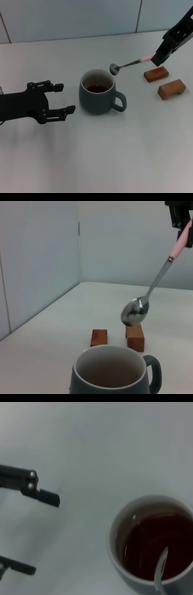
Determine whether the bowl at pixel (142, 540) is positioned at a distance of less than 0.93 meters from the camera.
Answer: Yes.
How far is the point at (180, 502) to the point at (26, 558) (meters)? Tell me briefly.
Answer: ~0.181 meters
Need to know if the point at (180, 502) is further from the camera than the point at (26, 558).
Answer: No.
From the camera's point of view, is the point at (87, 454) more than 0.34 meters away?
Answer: Yes.
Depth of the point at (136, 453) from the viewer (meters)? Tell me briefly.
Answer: Looks like 0.451 meters.
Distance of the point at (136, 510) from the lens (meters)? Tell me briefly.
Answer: It's roughly 0.410 meters from the lens.
